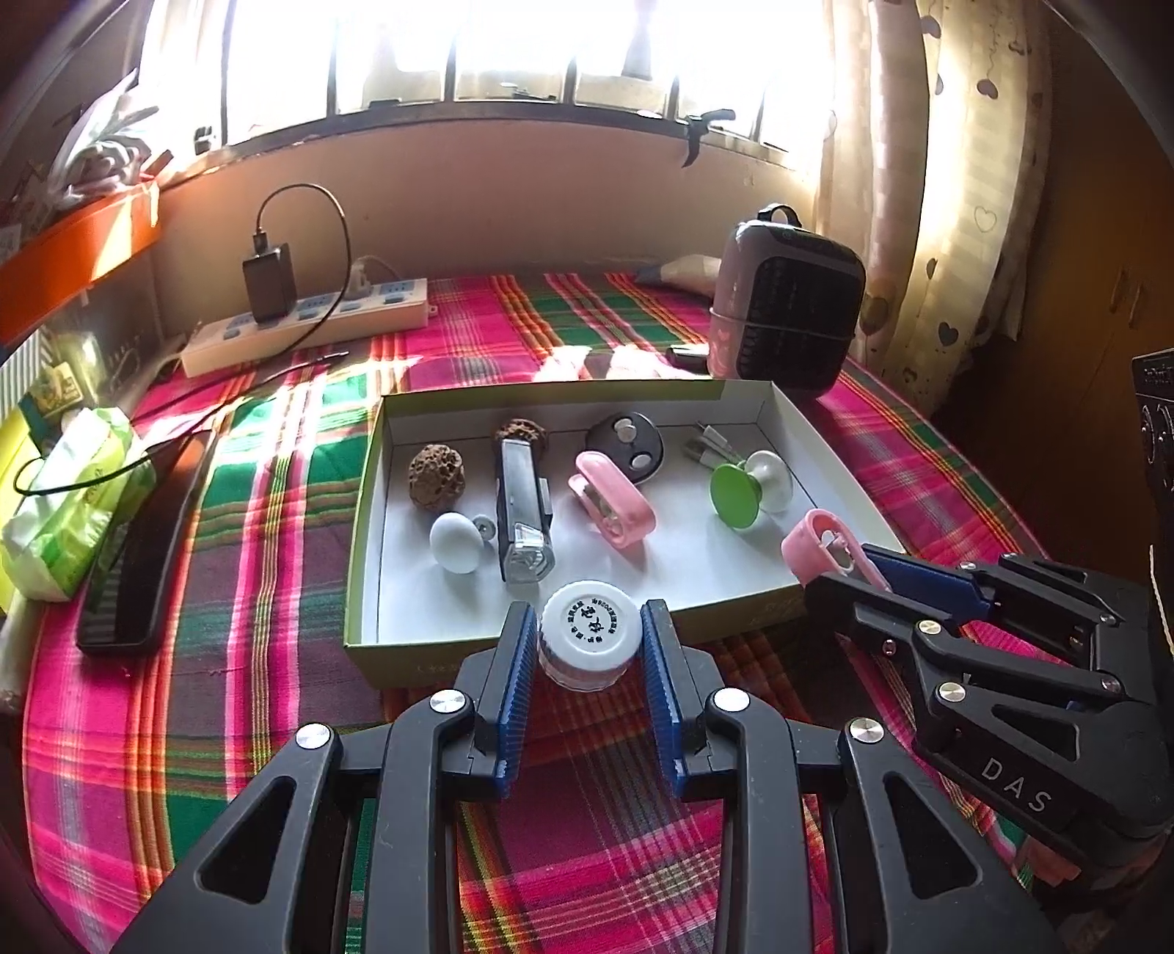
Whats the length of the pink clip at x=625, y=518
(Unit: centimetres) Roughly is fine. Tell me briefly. The physical length of the pink clip at x=625, y=518 comes to roughly 5 centimetres.
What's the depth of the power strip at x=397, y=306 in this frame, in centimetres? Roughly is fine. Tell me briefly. The camera is separated from the power strip at x=397, y=306 by 34 centimetres.
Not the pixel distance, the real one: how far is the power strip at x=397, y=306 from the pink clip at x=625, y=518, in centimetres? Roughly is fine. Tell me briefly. Between the power strip at x=397, y=306 and the pink clip at x=625, y=518, the distance is 29 centimetres.
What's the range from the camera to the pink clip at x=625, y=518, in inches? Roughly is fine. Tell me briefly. The estimated depth of the pink clip at x=625, y=518 from the camera is 8 inches.
